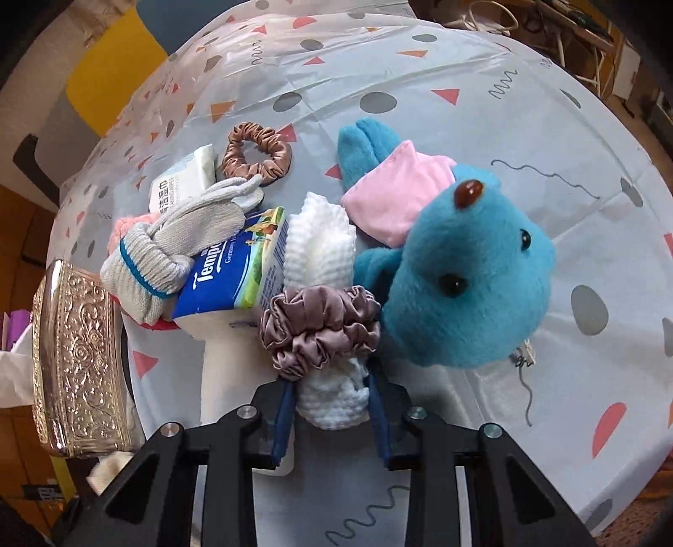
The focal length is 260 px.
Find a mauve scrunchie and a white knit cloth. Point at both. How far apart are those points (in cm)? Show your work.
Mauve scrunchie: pixel (309, 325), depth ≈ 9.6 cm
White knit cloth: pixel (146, 272), depth ≈ 11.1 cm
Gap in the image plane ≈ 9.2 cm
Depth gap = 11.1 - 9.6 = 1.5 cm
Total distance = √(gap in the image plane² + depth gap²) = √(9.2² + 1.5²) = 9.3 cm
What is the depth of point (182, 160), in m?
0.18
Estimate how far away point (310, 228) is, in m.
0.11
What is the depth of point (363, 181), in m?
0.13
